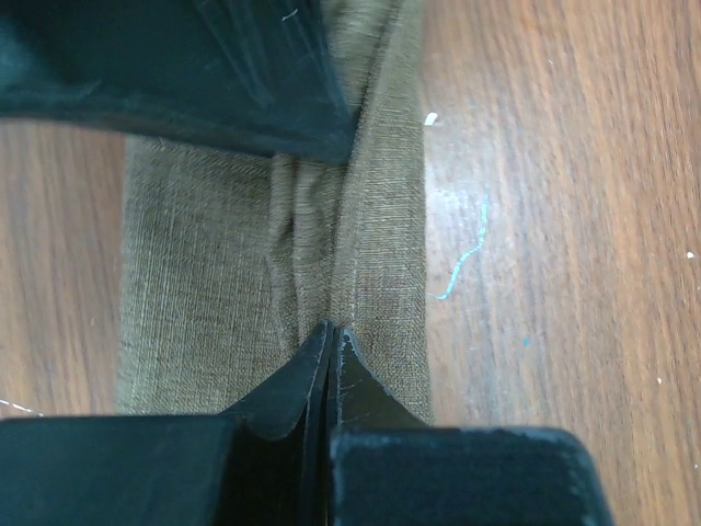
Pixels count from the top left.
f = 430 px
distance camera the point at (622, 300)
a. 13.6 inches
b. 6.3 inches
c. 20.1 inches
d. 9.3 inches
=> b
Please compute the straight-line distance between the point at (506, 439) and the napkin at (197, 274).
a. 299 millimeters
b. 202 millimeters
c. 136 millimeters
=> c
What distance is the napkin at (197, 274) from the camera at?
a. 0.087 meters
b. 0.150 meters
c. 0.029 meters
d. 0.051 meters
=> b
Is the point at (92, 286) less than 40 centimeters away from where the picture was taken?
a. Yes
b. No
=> a
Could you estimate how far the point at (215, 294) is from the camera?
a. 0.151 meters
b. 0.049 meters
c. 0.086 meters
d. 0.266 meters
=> a
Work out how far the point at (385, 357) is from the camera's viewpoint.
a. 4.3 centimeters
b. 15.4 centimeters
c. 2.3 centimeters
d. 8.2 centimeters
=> b
